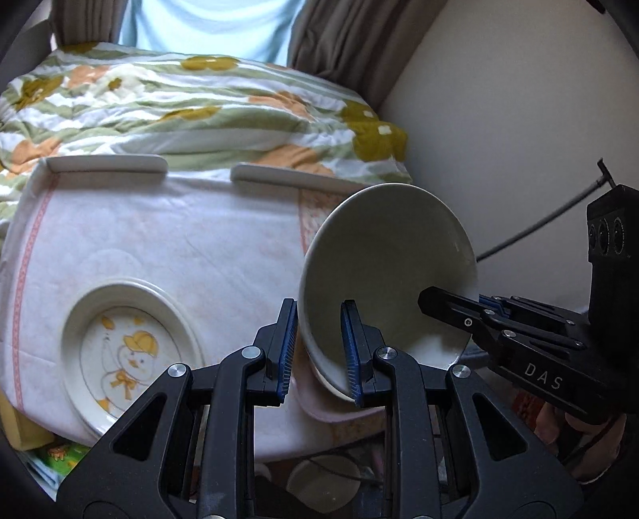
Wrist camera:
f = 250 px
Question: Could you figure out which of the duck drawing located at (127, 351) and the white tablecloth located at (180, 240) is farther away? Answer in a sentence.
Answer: From the camera's viewpoint, the farther of the duck drawing located at (127, 351) and the white tablecloth located at (180, 240) is the white tablecloth.

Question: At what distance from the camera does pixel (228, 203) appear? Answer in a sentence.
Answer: In this image, the depth of pixel (228, 203) is roughly 34.5 cm.

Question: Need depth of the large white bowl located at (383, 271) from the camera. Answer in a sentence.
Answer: In this image, the depth of the large white bowl located at (383, 271) is roughly 14.8 cm.

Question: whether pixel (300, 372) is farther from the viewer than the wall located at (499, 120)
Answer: No.

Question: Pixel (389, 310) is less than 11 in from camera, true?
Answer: Yes.

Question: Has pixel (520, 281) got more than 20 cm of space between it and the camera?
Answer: Yes.

